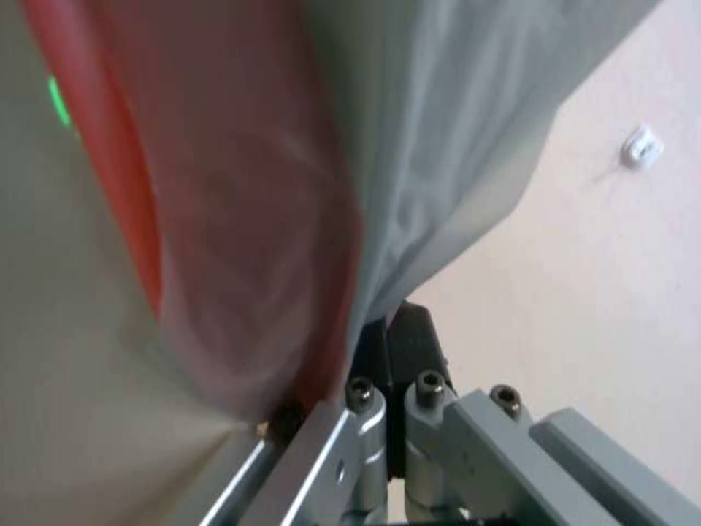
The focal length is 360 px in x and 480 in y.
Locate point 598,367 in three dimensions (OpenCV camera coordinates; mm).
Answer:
(424, 131, 599)

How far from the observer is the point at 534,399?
61.6 cm

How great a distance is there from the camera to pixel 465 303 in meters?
0.654

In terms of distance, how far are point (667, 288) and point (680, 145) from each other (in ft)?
0.597

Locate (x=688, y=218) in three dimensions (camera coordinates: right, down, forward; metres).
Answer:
(0.562, -0.058, 0.581)

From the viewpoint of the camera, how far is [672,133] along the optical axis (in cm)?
59.1

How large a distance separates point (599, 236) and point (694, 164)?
16.6cm

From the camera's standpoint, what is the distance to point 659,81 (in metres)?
0.601

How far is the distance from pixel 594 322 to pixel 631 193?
17.9 cm

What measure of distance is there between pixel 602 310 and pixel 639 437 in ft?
0.538

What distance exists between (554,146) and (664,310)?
272 mm

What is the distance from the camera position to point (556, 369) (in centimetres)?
61.4

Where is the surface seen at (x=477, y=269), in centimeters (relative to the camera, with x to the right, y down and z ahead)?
(23.4, 0.7, 65.4)

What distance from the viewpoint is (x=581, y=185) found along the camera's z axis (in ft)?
2.044

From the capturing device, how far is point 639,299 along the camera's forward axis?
0.591m

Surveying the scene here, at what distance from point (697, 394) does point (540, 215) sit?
0.320 meters

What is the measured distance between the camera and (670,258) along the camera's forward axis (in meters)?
0.584

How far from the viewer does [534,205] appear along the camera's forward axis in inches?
25.13
